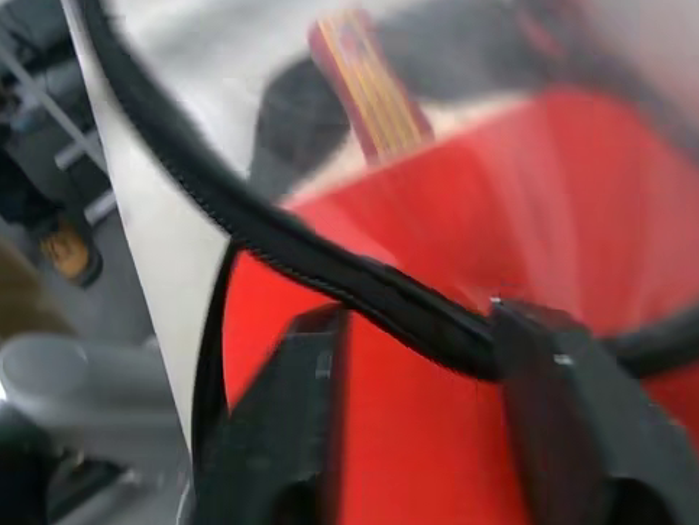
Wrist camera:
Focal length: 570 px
Prompt: From the camera's point of view, which is nearer: pixel <611, 100> or pixel <348, 274>?
Response: pixel <348, 274>

Prompt: Any idea how far pixel <332, 90> is from pixel <348, 274>?
Response: around 13.9 cm

Prompt: What distance separates pixel <611, 100> from pixel <430, 120>?
Response: around 5.8 cm

Prompt: Can you tell how far pixel <466, 326> is from the camera?
Response: around 9.8 cm

Prompt: Find the distance between pixel <332, 90> and the camera.
Response: around 21.8 cm

